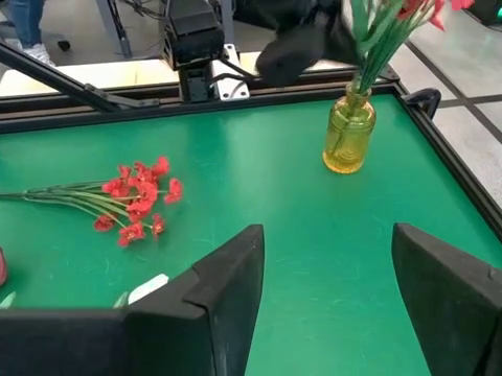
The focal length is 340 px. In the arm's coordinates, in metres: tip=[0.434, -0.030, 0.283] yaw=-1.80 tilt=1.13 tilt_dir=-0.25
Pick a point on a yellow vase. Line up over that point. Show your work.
Yellow vase: at (348, 133)
Going straight down, the gripper lands: below the image
Offset right in the image ≈ 0.077 m
Offset up in the image ≈ 0.317 m
Image right, in the arm's axes = (cos(yaw), sin(yaw)) = (cos(-1.80), sin(-1.80)) = (-0.227, -0.974)
Image up, in the arm's axes = (-sin(yaw), cos(yaw)) = (0.974, -0.227)
Move = offset right * image right + offset up * image up = 0.077 * (-0.227, -0.974) + 0.317 * (0.974, -0.227) = (0.291, -0.147) m
New position = tip + move = (0.434, -0.030) + (0.291, -0.147) = (0.725, -0.177) m
Length of the move = sqrt(0.291^2 + (-0.147)^2) = 0.326 m
Lined up to begin with (within 0.02 m)? 0.326 >= 0.02, so no
